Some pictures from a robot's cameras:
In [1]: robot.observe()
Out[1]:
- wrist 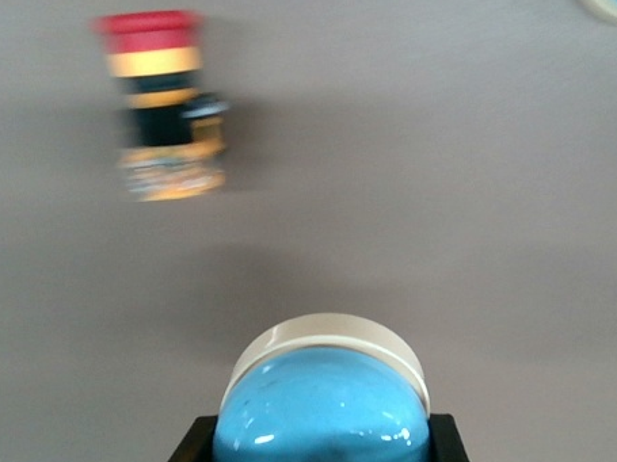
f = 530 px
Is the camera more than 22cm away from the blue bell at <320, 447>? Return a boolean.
False
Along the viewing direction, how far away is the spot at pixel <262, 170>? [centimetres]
25.7
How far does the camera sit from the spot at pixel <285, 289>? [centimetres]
27.5
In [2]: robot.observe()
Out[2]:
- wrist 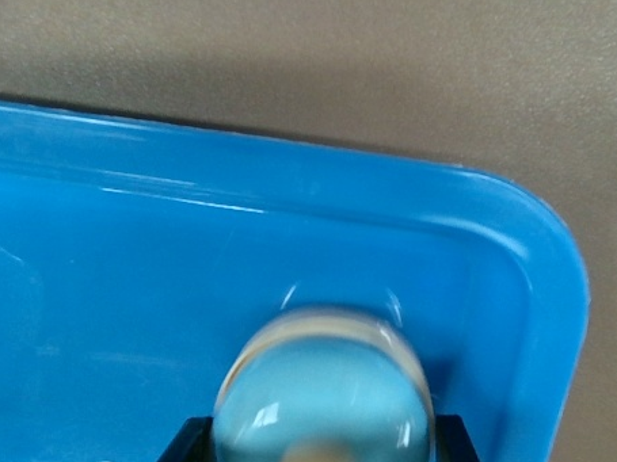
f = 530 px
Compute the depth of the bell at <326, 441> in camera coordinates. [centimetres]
12.4
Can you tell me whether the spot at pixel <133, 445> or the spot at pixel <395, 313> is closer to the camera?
spot at pixel <395, 313>
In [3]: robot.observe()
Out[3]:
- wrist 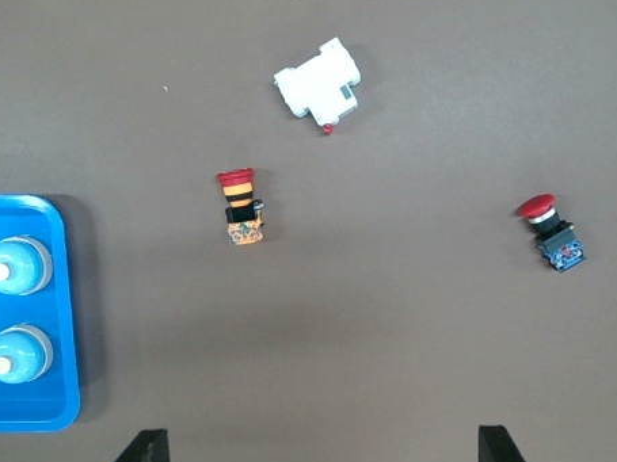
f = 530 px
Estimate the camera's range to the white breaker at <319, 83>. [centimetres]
52.0
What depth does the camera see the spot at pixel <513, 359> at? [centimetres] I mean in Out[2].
13.2
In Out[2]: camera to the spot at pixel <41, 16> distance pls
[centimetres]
15.7
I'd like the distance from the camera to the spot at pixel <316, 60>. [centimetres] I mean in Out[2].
14.7
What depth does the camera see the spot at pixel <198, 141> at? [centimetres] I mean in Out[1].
23.1
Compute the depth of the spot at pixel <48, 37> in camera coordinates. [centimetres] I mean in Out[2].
15.8
